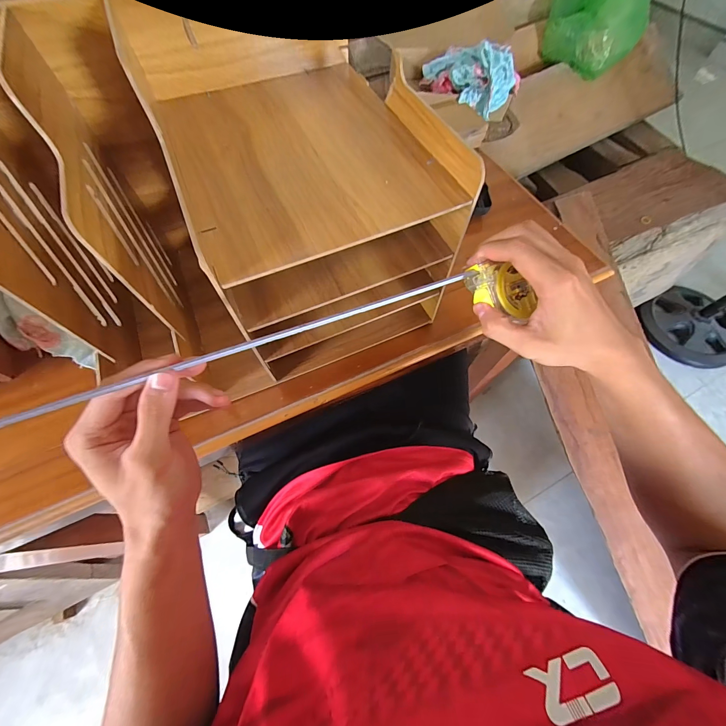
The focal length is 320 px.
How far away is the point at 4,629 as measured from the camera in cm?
77.3

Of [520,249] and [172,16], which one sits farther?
[172,16]

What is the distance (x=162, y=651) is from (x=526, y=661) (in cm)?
26.2

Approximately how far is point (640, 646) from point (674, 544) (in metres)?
0.194

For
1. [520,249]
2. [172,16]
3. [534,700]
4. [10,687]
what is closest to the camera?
[534,700]

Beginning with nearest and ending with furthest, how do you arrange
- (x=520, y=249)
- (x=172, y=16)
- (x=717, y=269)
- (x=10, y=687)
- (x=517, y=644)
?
(x=517, y=644) < (x=520, y=249) < (x=172, y=16) < (x=10, y=687) < (x=717, y=269)

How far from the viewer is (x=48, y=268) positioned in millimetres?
311

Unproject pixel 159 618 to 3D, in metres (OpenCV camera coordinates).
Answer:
(-0.154, 0.193, 0.239)

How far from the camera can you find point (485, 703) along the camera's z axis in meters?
0.172

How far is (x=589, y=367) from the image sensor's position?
26.8cm

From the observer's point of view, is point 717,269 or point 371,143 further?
point 717,269

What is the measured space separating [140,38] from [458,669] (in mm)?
571

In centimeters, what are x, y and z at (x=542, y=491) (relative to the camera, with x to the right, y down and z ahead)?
(56.9, 40.9, 100.3)

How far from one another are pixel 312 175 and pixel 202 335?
0.268 meters

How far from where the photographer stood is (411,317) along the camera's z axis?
1.468 ft

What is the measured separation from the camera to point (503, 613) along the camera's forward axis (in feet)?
0.689

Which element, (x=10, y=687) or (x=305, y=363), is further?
(x=10, y=687)

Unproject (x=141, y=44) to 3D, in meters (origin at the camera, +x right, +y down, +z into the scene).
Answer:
(-0.214, -0.306, 0.304)

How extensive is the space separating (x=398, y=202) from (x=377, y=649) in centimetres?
33.7

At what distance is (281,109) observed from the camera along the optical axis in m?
0.341

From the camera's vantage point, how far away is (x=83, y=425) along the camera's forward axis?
0.203 m

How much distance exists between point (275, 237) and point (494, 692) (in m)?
0.335

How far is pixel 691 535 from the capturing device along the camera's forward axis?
0.292m
